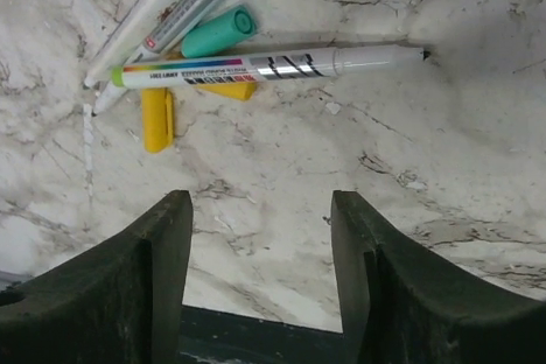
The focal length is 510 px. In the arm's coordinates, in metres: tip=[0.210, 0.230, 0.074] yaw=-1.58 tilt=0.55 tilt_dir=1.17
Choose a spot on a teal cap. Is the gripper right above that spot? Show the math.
Teal cap: at (225, 30)
Where the gripper would land: (346, 98)
Gap right in the image ~ -0.043 m
Gap up in the image ~ 0.023 m
Image right, in the arm's axes = (cos(yaw), sin(yaw)) = (cos(-1.58), sin(-1.58)) = (-0.009, -1.000)
Image up, in the arm's axes = (-sin(yaw), cos(yaw)) = (1.000, -0.009)
Move = gap right * image right + gap up * image up = -0.043 * (-0.009, -1.000) + 0.023 * (1.000, -0.009) = (0.023, 0.043) m
Target = tip + move = (0.210, 0.230) + (0.023, 0.043) = (0.233, 0.273) m
Length of the move = sqrt(0.023**2 + 0.043**2) = 0.049 m
Lined up (within 0.02 m)? 0.049 >= 0.02, so no
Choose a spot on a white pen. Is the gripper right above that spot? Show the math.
White pen: at (321, 62)
Where the gripper would land: (346, 98)
Gap right in the image ~ -0.005 m
Gap up in the image ~ 0.020 m
Image right, in the arm's axes = (cos(yaw), sin(yaw)) = (cos(-1.58), sin(-1.58)) = (-0.009, -1.000)
Image up, in the arm's axes = (-sin(yaw), cos(yaw)) = (1.000, -0.009)
Move = gap right * image right + gap up * image up = -0.005 * (-0.009, -1.000) + 0.020 * (1.000, -0.009) = (0.020, 0.005) m
Target = tip + move = (0.210, 0.230) + (0.020, 0.005) = (0.230, 0.235) m
Length of the move = sqrt(0.020**2 + 0.005**2) = 0.021 m
Lined up (within 0.02 m)? 0.021 >= 0.02, so no
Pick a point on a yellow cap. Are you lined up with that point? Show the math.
Yellow cap: at (163, 123)
Where the gripper would land: (346, 98)
Gap right in the image ~ -0.089 m
Gap up in the image ~ -0.039 m
Image right, in the arm's axes = (cos(yaw), sin(yaw)) = (cos(-1.58), sin(-1.58)) = (-0.009, -1.000)
Image up, in the arm's axes = (-sin(yaw), cos(yaw)) = (1.000, -0.009)
Move = gap right * image right + gap up * image up = -0.089 * (-0.009, -1.000) + (-0.039) * (1.000, -0.009) = (-0.038, 0.089) m
Target = tip + move = (0.210, 0.230) + (-0.038, 0.089) = (0.172, 0.319) m
Length of the move = sqrt((-0.038)**2 + 0.089**2) = 0.097 m
Lined up (within 0.02 m)? 0.097 >= 0.02, so no
